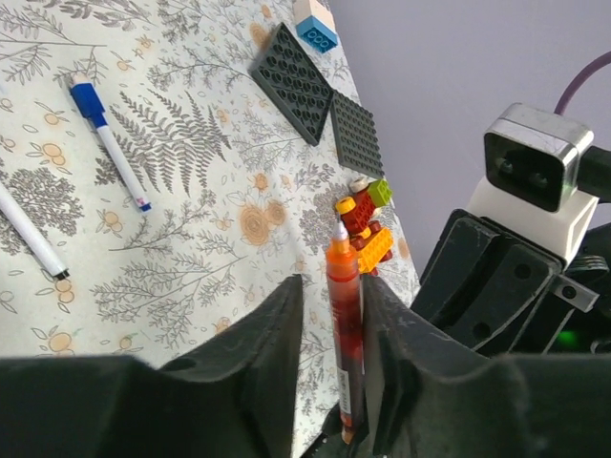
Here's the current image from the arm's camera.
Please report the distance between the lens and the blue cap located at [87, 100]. Approx. 0.320 meters.
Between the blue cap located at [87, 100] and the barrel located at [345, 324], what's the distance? Approx. 0.284 meters.
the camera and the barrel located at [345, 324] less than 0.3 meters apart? Yes.
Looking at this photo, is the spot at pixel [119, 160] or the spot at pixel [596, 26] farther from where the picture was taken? The spot at pixel [596, 26].
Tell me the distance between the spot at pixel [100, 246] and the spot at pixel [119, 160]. Approx. 0.069 meters.
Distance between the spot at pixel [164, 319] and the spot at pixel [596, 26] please Approx. 0.697 meters.
